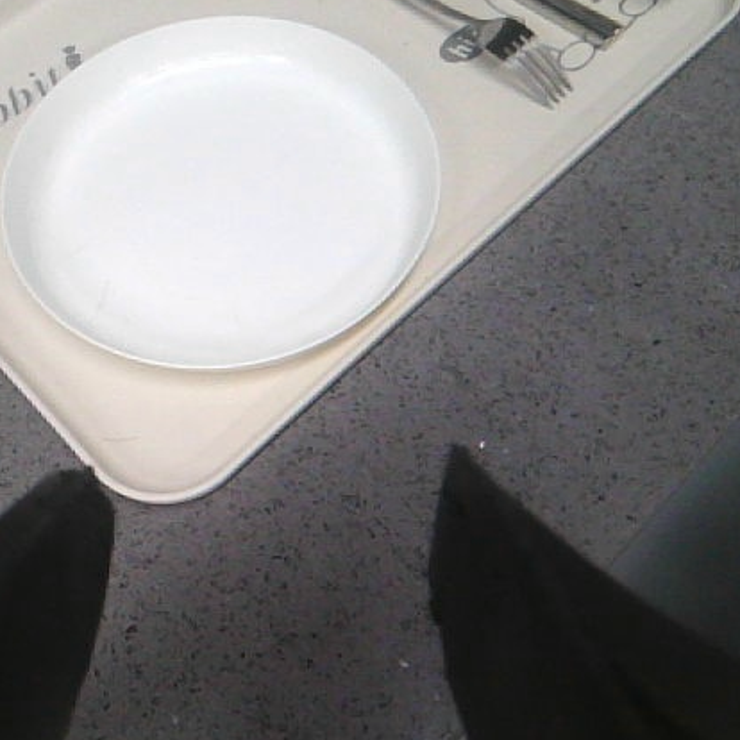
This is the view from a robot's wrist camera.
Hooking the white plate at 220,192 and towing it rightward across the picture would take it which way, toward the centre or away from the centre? toward the centre
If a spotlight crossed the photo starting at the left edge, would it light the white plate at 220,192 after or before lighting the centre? before
